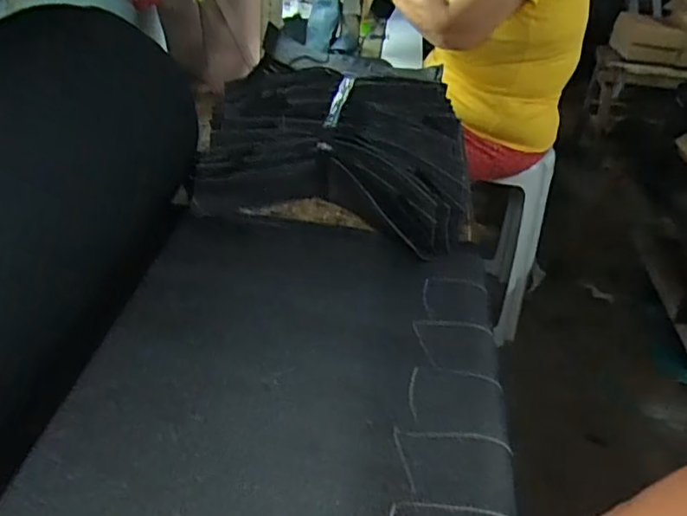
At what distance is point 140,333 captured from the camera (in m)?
0.586

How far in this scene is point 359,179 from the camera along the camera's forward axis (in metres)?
0.740

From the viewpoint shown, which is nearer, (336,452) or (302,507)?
(302,507)

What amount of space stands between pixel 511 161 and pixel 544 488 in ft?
2.569

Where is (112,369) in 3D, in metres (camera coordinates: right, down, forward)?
(-0.222, 0.106, 0.555)

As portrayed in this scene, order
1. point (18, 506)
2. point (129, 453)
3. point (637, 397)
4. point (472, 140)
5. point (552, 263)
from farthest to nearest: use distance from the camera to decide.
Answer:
1. point (552, 263)
2. point (637, 397)
3. point (472, 140)
4. point (129, 453)
5. point (18, 506)

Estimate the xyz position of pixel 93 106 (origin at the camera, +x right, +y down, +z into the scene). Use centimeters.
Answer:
(-29.9, -18.0, 69.2)

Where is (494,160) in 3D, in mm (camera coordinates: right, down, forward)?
(356, -229, 1365)

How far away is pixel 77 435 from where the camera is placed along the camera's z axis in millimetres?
492

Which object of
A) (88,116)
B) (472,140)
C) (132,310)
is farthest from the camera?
(472,140)

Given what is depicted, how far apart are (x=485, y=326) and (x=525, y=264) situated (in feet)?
3.207

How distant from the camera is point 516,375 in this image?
62.42 inches

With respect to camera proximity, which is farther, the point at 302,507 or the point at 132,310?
the point at 132,310

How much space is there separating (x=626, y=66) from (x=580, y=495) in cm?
182.4

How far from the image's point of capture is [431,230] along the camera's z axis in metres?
0.702

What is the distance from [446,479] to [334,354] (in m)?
0.170

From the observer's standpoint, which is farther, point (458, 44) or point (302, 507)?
point (458, 44)

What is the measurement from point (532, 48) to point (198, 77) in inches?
26.72

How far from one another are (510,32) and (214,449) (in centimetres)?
101.7

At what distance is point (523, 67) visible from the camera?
123.7cm

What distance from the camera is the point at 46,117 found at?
26.84 inches

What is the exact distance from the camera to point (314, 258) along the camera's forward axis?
713 mm

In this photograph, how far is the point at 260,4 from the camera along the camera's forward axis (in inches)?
42.60
